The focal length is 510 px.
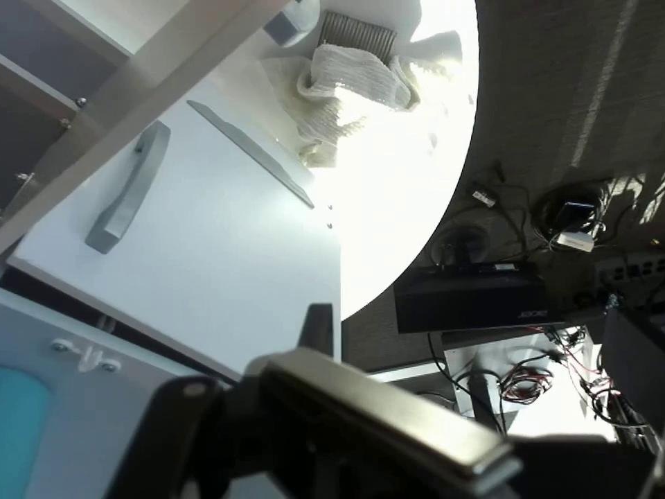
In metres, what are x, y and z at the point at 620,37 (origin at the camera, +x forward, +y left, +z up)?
(1.247, -0.736, 0.542)

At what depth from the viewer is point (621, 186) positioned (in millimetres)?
1567

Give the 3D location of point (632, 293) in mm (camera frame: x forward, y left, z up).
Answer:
(1861, -1151, -169)

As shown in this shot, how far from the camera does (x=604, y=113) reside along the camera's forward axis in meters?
1.394

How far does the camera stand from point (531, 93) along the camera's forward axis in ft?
4.456

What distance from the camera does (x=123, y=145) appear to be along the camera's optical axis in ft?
0.751

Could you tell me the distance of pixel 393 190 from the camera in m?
0.673

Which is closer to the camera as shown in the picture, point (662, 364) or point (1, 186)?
point (662, 364)

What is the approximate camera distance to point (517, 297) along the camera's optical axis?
1.572 metres

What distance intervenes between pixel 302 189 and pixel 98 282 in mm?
275

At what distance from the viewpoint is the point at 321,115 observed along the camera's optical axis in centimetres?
53.7

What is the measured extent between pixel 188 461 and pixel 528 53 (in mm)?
1411

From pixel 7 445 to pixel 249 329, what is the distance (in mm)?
151

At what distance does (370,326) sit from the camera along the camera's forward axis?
200.6 cm

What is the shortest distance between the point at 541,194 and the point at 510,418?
1203 millimetres

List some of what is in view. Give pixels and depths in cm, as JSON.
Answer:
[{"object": "grey handle", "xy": [131, 190], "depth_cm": 32.1}]

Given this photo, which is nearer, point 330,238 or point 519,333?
point 330,238

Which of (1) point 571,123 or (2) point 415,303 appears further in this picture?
(2) point 415,303
